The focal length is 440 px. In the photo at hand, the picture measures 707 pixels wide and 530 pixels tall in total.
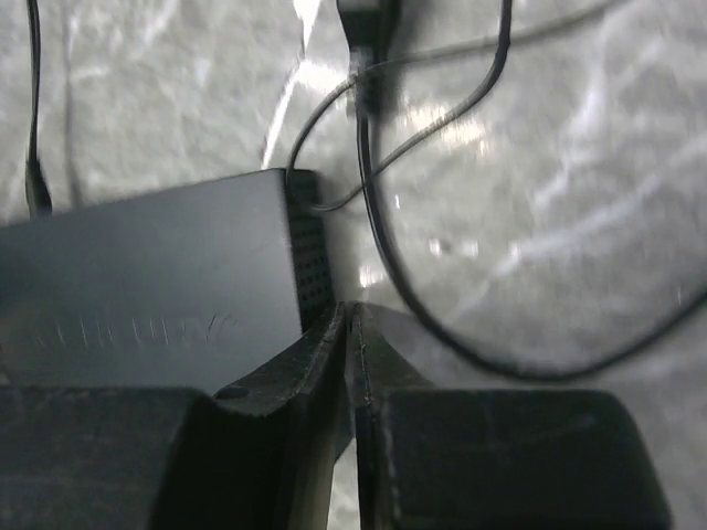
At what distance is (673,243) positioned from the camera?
0.115 metres

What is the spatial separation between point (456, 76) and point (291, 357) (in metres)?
0.094

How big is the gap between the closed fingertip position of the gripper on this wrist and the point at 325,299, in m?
0.009

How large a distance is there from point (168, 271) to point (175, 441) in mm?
133

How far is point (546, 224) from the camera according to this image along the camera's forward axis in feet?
0.416

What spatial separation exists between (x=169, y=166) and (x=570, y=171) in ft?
0.486

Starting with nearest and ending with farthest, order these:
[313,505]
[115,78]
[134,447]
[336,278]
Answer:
[134,447] < [313,505] < [336,278] < [115,78]

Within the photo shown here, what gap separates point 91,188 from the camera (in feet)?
0.639

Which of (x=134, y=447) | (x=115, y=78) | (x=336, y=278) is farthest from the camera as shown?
(x=115, y=78)

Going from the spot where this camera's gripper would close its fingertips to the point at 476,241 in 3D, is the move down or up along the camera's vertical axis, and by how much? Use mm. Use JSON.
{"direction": "up", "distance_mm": 25}

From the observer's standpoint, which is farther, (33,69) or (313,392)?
(33,69)

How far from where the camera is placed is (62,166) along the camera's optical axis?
199 millimetres

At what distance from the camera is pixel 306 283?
0.140 metres

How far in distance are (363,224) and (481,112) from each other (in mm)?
51

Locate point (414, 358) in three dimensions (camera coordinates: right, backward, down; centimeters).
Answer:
(1.8, -14.9, 3.3)

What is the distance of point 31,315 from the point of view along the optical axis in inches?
7.28

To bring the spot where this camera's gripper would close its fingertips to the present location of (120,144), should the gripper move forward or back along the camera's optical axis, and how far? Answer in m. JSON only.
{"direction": "forward", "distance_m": 0.035}

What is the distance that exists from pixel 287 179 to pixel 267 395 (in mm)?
79

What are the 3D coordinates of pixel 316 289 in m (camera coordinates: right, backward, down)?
(-0.015, -0.145, 0.009)

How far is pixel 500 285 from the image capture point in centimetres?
13.4

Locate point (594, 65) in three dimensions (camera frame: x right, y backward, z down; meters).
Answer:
(0.063, -0.116, -0.053)

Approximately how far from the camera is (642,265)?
0.390ft

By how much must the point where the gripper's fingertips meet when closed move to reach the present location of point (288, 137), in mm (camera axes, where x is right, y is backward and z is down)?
(-21, -4, -63)

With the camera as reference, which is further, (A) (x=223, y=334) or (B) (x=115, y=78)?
(B) (x=115, y=78)

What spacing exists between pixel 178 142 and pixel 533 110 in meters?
0.132

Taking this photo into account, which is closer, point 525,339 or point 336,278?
point 525,339

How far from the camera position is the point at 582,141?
0.393ft
